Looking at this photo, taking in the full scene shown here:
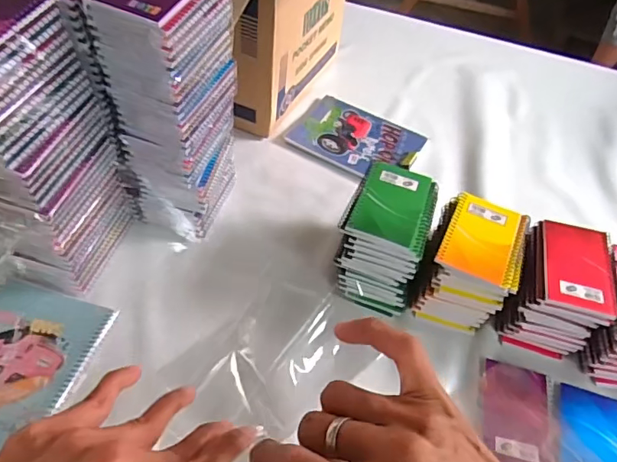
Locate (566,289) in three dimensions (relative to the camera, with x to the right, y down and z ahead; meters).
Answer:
(0.307, 0.070, 0.593)

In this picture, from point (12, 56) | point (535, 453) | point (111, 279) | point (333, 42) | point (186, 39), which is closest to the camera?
point (12, 56)

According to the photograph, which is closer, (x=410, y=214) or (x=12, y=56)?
(x=12, y=56)

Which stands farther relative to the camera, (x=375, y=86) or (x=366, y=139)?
(x=375, y=86)

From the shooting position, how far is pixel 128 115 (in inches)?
23.64

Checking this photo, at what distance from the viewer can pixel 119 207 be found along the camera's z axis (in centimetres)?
70.5

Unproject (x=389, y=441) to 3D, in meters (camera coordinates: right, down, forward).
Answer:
(0.033, 0.086, 0.204)

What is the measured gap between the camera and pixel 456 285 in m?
0.640

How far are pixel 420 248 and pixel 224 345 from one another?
0.275 m

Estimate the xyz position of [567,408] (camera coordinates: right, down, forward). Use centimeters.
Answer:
(32.5, 22.2, 62.3)

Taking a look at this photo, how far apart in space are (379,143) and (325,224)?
21.5cm

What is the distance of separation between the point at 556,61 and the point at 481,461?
116.3cm

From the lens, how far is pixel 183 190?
66.5 cm

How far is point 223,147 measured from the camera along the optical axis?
28.44 inches

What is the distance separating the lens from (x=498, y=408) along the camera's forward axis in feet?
2.010

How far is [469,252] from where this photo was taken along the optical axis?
0.623 meters

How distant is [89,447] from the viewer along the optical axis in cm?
20.3

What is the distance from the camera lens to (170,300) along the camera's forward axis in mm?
677

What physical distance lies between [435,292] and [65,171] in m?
0.469

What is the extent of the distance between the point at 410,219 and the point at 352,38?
0.663 m

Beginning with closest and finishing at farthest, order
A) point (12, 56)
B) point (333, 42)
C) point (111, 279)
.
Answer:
point (12, 56)
point (111, 279)
point (333, 42)

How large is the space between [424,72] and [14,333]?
0.908m

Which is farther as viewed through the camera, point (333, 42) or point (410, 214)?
point (333, 42)
